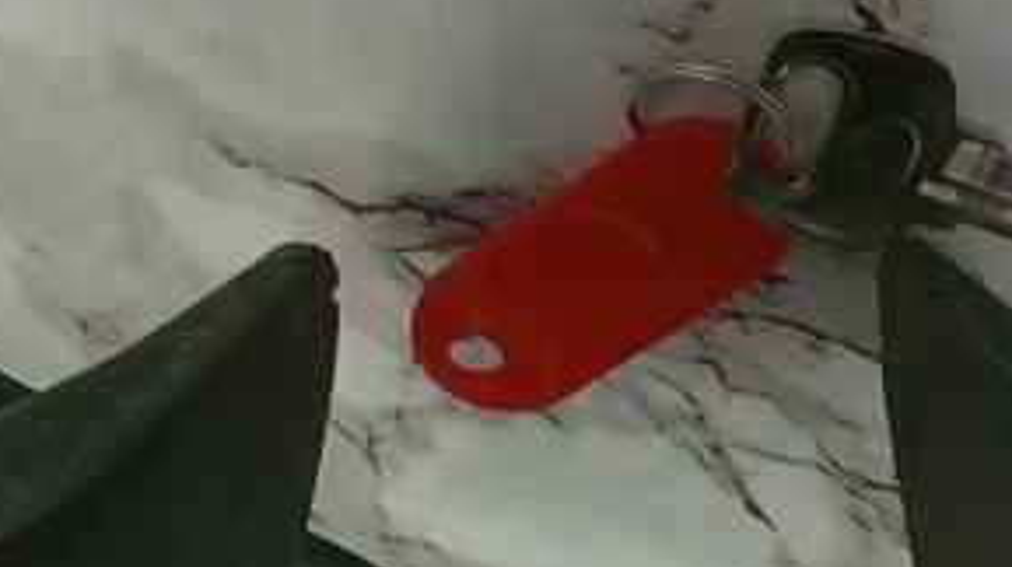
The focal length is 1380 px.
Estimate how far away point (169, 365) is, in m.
0.106
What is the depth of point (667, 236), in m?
0.147
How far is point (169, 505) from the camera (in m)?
0.099
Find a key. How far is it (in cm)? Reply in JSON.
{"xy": [901, 162], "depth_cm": 14.0}
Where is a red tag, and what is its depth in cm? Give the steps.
Location: (642, 243)
Edges: (546, 197), (642, 347)
Size in pixels = √((642 - 546)² + (347 - 197)²) = 178 px
Actual size ≈ 2.0 cm
Depth = focal length · actual size / size in pixels = 1380 · 2.0 / 178 = 15.5 cm
